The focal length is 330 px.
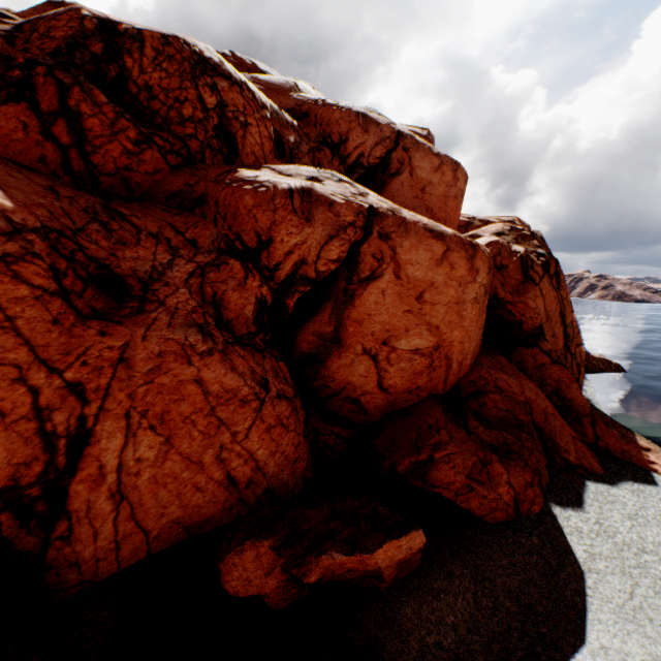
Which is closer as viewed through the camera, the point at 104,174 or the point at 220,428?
the point at 220,428

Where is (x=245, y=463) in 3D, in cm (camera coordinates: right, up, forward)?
(-308, -479, 1193)

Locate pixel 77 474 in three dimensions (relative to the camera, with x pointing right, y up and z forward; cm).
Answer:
(-714, -407, 934)

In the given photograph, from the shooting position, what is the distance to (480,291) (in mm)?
18562

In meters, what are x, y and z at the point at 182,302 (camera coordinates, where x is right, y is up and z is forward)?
(-5.29, 1.01, 11.80)

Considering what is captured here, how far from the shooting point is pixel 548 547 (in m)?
12.2

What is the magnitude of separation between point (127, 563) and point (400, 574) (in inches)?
325

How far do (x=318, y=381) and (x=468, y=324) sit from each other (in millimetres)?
8682

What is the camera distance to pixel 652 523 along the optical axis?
47.0 feet

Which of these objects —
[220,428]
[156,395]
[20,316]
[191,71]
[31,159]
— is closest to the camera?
[20,316]

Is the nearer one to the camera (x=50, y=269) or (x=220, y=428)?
(x=50, y=269)

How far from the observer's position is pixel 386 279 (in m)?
16.7

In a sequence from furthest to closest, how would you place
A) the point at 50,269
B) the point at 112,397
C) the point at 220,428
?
the point at 220,428
the point at 112,397
the point at 50,269

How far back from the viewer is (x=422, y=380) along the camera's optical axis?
1758 centimetres

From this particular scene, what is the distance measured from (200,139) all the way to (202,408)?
1281 cm

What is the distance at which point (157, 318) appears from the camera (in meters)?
11.0

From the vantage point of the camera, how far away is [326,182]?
1736cm

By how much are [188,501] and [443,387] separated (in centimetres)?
1325

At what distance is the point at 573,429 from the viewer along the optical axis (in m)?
20.2

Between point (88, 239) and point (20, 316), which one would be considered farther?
point (88, 239)

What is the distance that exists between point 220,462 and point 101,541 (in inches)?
147

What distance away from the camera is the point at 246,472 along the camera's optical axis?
11945 millimetres

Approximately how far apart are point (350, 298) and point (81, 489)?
12.3 metres
